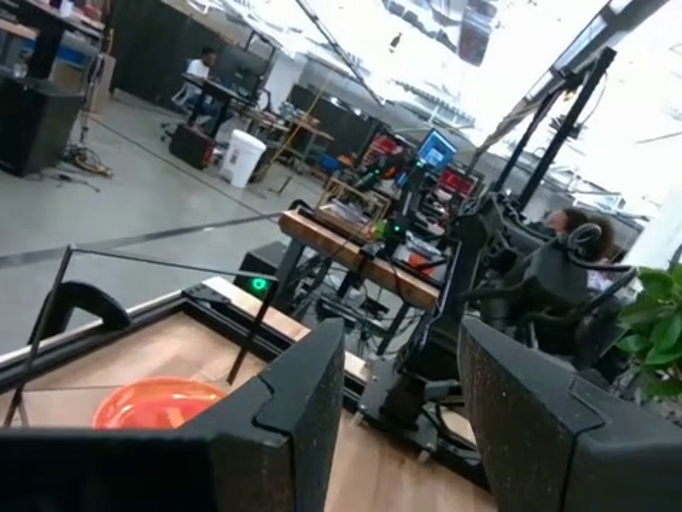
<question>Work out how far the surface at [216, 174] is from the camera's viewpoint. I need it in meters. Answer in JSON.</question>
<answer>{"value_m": 5.164}</answer>
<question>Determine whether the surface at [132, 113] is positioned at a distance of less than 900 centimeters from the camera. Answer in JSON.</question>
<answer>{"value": true}</answer>
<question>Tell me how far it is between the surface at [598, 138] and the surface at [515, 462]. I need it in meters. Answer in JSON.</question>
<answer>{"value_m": 4.769}</answer>
